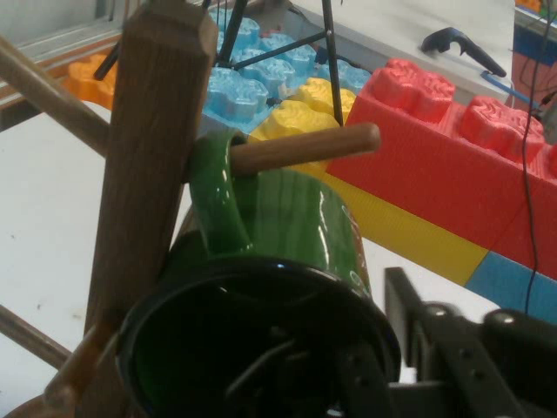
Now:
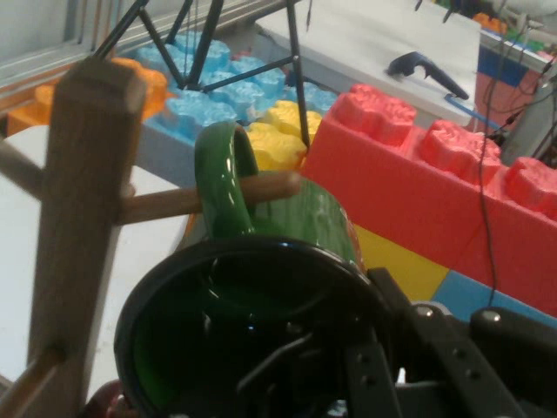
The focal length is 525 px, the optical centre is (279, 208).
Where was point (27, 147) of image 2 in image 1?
hidden
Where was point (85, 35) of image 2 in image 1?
[116, 12]
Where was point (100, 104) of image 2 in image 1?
[174, 44]
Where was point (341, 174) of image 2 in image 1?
[376, 152]
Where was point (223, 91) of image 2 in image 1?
[254, 68]
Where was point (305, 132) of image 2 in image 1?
[339, 110]
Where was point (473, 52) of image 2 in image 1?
[509, 30]
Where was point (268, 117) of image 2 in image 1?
[300, 94]
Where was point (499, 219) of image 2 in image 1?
[542, 199]
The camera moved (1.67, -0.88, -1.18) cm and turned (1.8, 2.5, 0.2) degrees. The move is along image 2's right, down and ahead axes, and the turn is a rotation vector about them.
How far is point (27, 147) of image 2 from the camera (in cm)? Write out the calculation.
In image 1: hidden, so can't triangulate
Depth ≈ 63.3 cm
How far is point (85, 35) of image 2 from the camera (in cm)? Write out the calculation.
In image 1: (116, 12)
Lens distortion: small
With the camera's turn undone = (116, 12) rotated by (-1.8, -2.5, -0.2) degrees = (92, 28)
Shift in x = 92 - 85 = 7 px, too small to triangulate
Depth ≈ 98.9 cm
